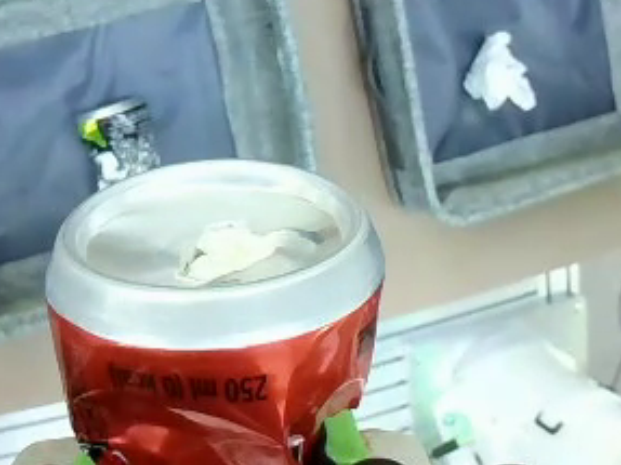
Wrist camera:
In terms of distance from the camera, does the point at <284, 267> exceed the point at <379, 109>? Nope.
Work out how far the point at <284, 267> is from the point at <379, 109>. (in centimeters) 51.3
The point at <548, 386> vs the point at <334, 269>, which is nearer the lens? point at <334, 269>
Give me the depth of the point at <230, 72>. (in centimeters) 57.7
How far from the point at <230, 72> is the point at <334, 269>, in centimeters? 48.2
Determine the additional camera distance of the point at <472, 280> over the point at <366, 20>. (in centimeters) 11.4
